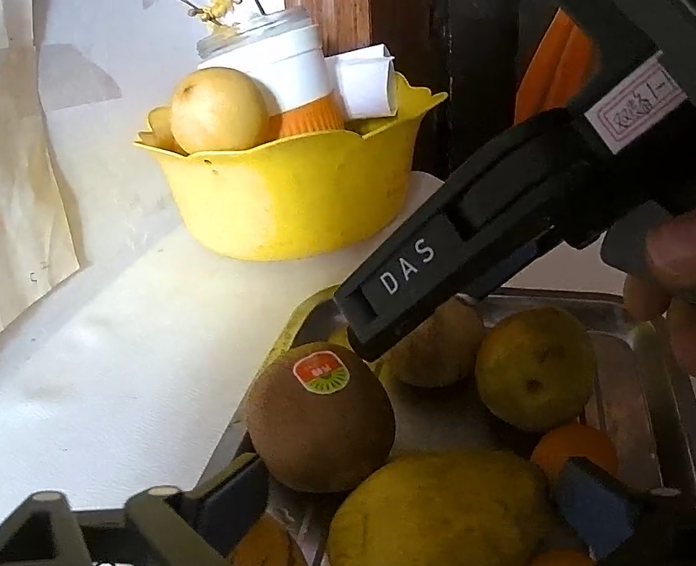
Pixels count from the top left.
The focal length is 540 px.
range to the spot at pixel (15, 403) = 27 centimetres
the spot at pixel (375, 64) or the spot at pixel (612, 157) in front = The spot at pixel (612, 157)
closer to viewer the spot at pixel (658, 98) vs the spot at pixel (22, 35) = The spot at pixel (658, 98)
